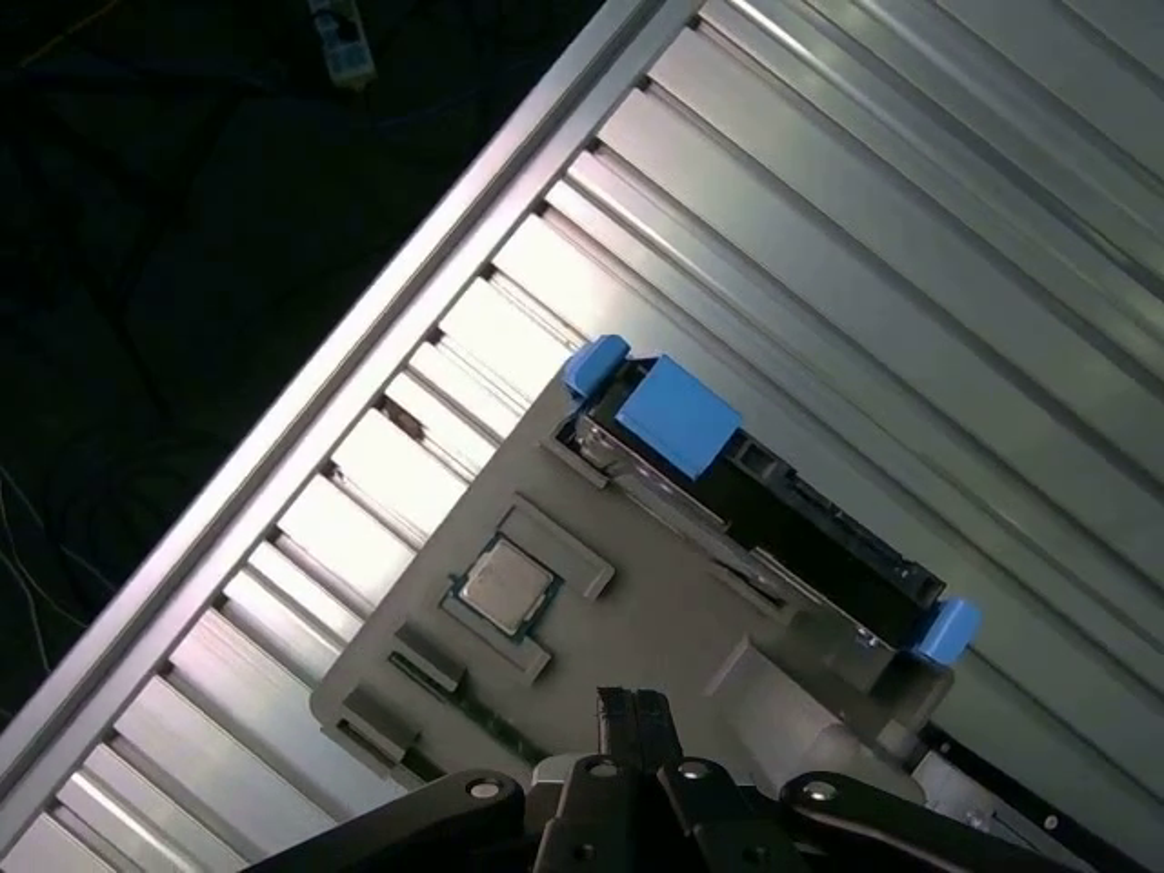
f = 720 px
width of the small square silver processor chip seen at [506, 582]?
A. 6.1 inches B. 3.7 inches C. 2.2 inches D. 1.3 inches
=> D
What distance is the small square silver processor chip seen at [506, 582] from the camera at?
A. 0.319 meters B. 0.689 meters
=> A
